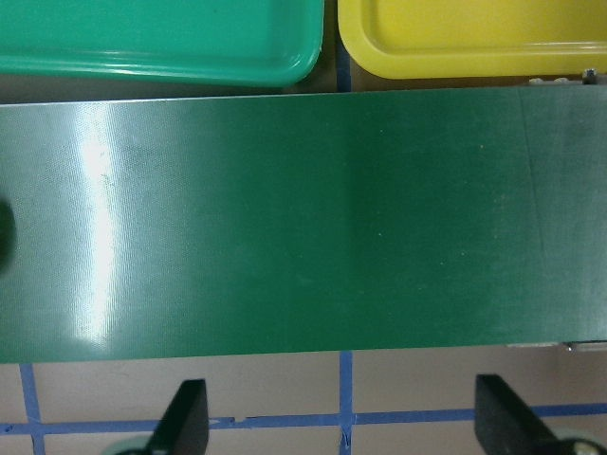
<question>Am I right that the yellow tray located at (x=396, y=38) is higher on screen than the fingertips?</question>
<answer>yes</answer>
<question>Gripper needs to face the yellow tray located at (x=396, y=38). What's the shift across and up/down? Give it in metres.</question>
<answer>0.049 m right, 0.169 m up</answer>
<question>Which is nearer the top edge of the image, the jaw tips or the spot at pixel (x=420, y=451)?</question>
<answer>the jaw tips</answer>
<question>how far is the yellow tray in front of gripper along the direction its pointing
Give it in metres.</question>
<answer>0.158 m</answer>
